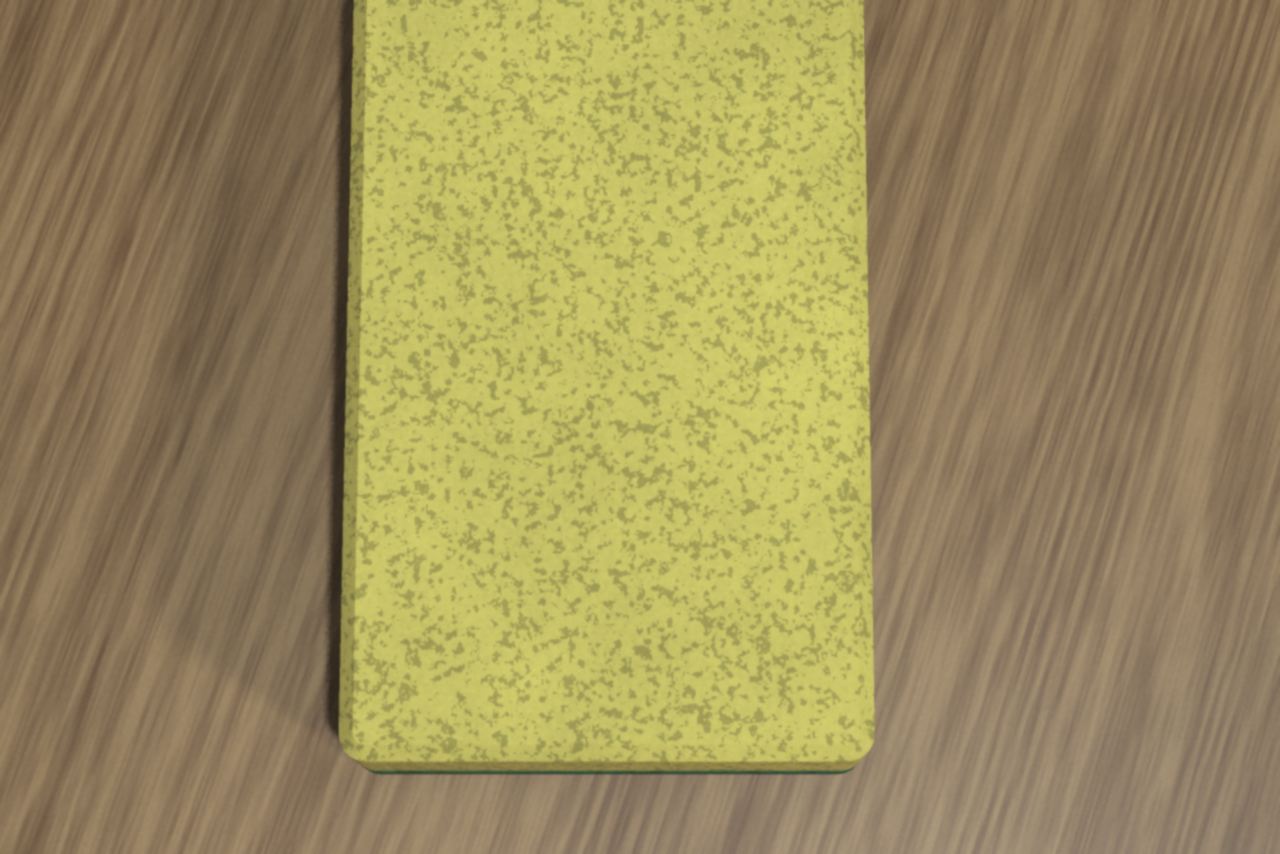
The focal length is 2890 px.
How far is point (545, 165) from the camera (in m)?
0.392
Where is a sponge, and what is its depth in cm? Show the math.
Position in the image: (607, 390)
Edges: (346, 387), (868, 387)
Apparent size = 868 - 346 = 522 px
True size ~ 7.0 cm
Depth = focal length * true size / apparent size = 2890 * 7.0 / 522 = 38.8 cm
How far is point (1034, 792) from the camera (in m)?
0.402
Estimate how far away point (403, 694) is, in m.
0.379
